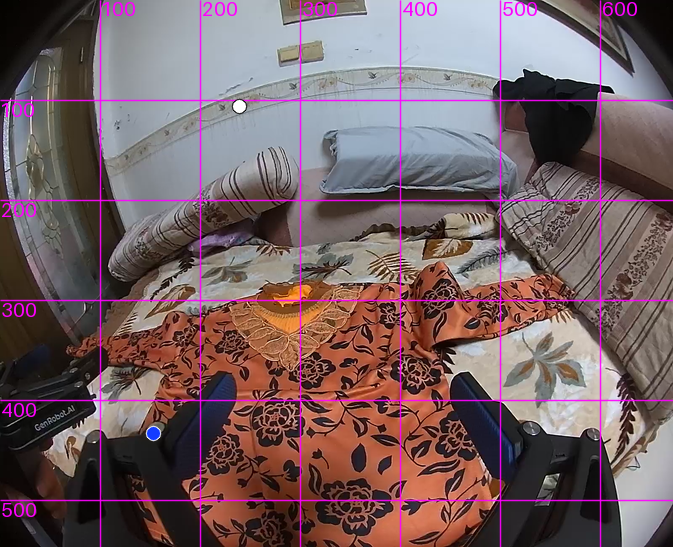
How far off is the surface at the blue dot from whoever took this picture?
2.4 inches
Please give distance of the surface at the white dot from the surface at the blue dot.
44.1 inches
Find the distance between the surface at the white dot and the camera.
30.1 inches
